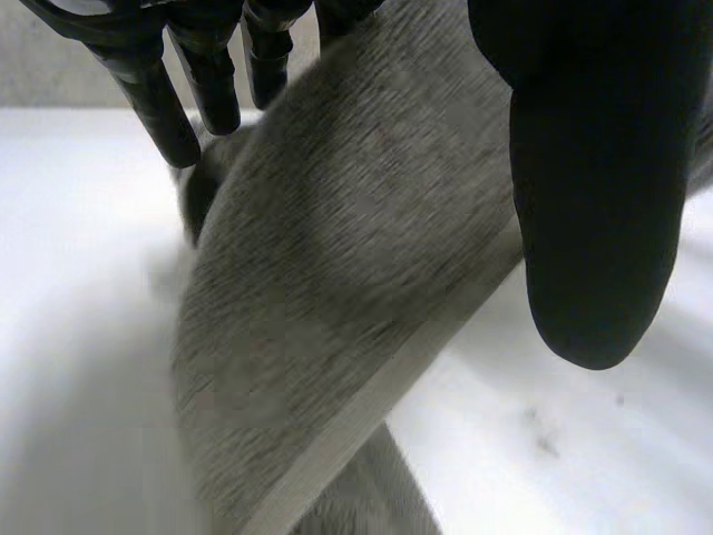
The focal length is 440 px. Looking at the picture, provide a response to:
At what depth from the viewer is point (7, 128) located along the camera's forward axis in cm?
47.9

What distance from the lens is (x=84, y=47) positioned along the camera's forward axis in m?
0.57

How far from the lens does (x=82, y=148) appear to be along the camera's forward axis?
0.46m

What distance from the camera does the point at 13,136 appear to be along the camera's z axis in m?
0.46
